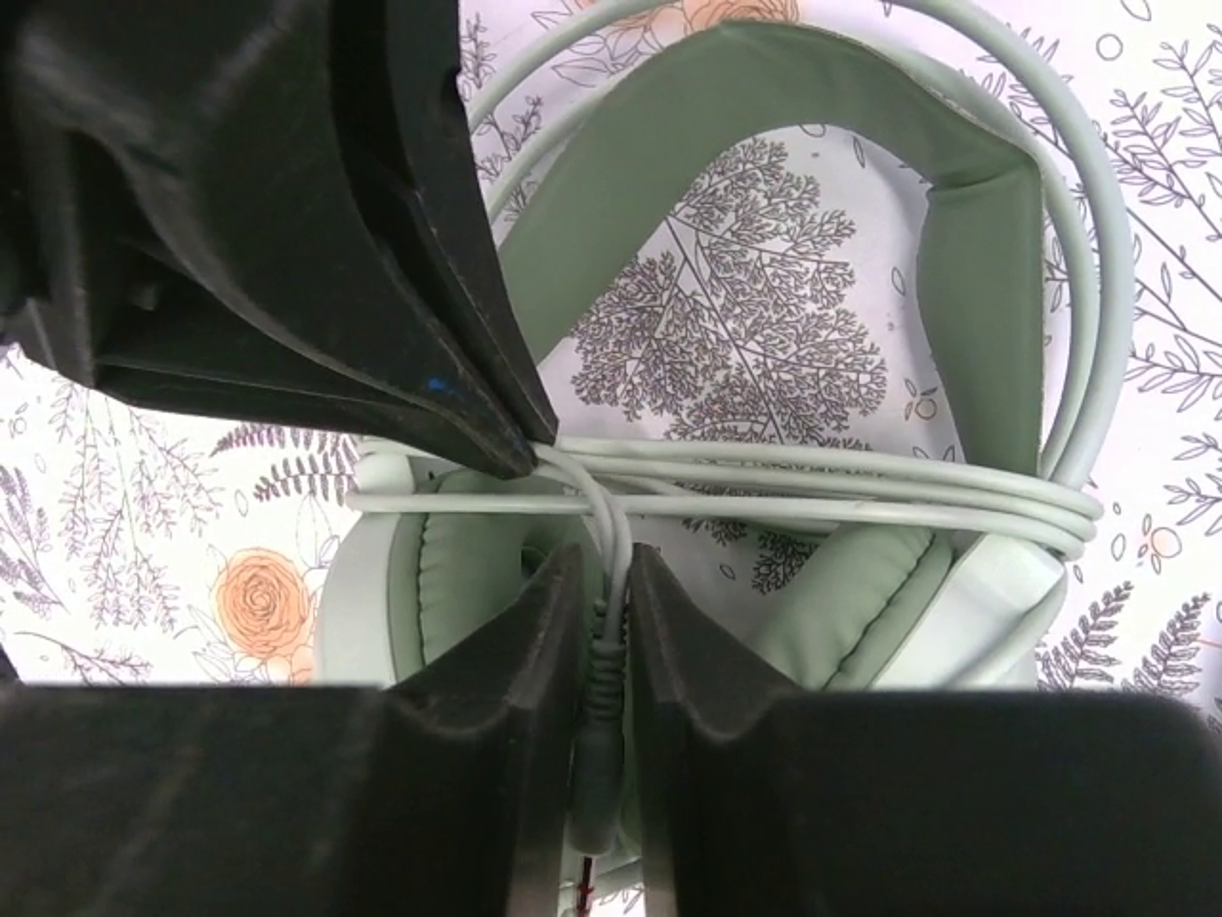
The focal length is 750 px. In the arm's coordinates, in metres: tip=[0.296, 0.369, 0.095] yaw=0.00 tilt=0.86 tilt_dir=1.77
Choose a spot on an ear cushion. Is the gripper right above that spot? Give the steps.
Ear cushion: pixel (869, 604)
Going straight down, the gripper lands at: (604, 563)
Gap right in the picture ≈ 0.049 m
Gap up in the picture ≈ -0.005 m
Picture right, in the arm's axes = (cos(yaw), sin(yaw)) = (cos(0.00), sin(0.00)) = (1.000, 0.000)
Picture up, in the arm's axes = (-sin(yaw), cos(yaw)) = (0.000, 1.000)
Move = gap right × picture right + gap up × picture up = 0.049 × (1.000, 0.000) + (-0.005) × (0.000, 1.000) = (0.049, -0.005) m
New position = tip + move = (0.296, 0.369) + (0.049, -0.005) = (0.345, 0.364) m
Distance to move = √(0.049² + (-0.005)²) = 0.049 m
Lined up (within 0.02 m)? 0.049 ≥ 0.02, so no
